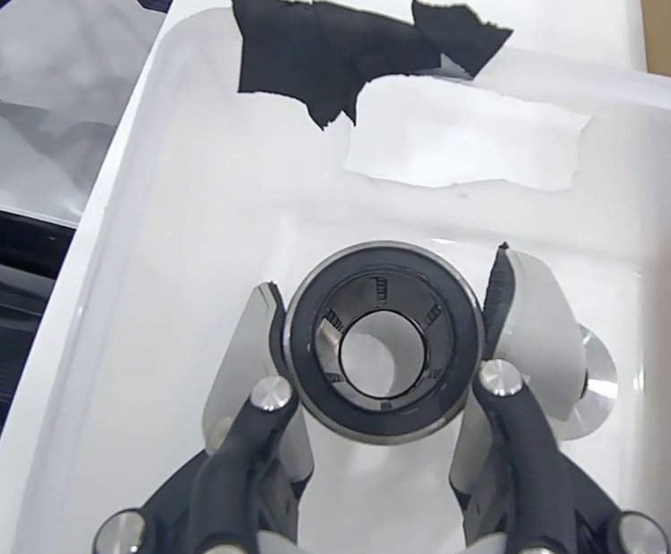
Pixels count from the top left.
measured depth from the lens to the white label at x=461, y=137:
0.13 meters.
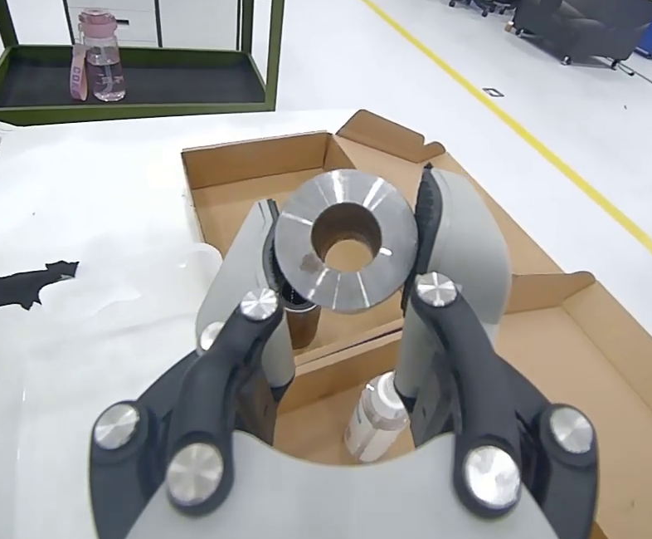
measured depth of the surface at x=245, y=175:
0.57 meters.
